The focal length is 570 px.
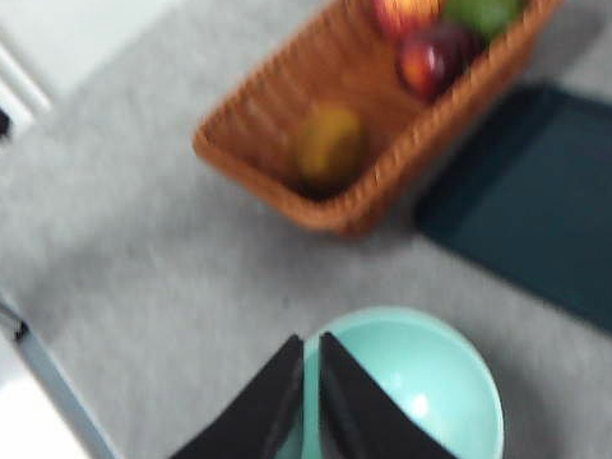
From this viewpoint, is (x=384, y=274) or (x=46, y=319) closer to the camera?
(x=384, y=274)

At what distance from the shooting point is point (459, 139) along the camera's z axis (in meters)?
0.46

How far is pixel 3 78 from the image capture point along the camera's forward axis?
1.31 metres

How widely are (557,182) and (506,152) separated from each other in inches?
1.88

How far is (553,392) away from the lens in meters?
0.32

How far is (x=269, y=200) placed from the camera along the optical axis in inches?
16.25

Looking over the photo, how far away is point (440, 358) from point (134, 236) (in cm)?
31.5

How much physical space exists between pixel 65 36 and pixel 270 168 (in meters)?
1.07

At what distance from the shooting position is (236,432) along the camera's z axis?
0.08 m

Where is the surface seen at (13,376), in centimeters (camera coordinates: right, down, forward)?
(-23.8, 12.0, 47.5)

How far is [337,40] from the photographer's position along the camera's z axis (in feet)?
1.76

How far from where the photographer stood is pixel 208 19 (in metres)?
0.74

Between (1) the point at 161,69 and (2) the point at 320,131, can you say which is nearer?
(2) the point at 320,131

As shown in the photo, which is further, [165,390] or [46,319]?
[46,319]

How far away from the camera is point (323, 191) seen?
459mm

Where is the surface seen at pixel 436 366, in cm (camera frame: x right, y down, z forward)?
(7.4, 7.8, 33.0)

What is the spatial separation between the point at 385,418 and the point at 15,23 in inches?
56.69

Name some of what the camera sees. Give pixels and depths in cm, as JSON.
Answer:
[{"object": "golden oval fruit", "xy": [330, 145], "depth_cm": 44.1}, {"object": "green fruit", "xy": [483, 4], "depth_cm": 44.9}]
